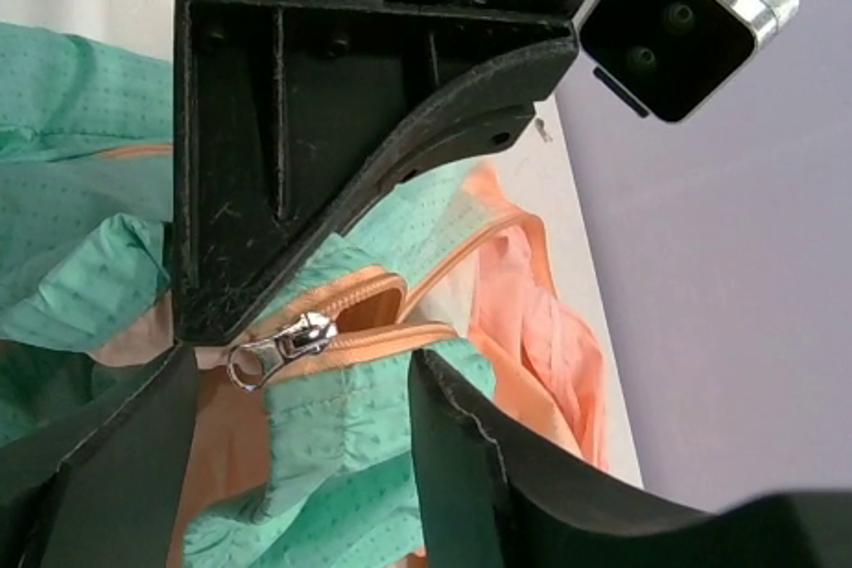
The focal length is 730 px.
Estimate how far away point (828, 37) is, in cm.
61.6
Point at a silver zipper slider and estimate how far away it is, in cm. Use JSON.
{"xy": [259, 360], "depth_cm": 16.8}
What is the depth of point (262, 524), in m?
0.188
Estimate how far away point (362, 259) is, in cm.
18.4
